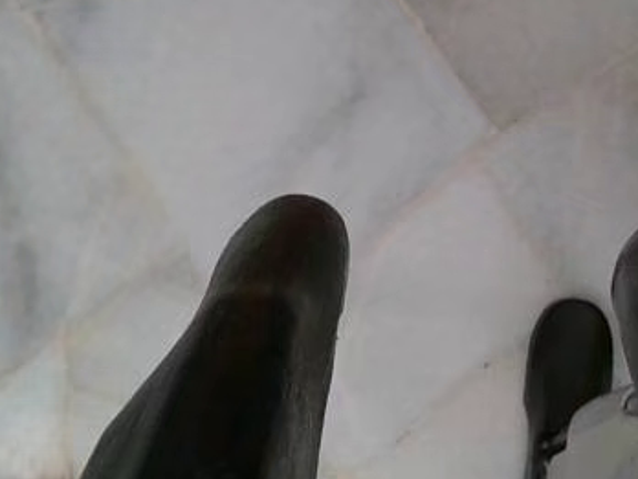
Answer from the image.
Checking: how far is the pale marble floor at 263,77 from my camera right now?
68.3cm.
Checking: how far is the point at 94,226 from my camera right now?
72.0cm.
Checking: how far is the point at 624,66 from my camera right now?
61.0cm.
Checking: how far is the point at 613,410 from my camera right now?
36.6cm.
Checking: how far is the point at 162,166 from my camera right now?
70.4cm.
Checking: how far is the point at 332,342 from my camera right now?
10.6cm.
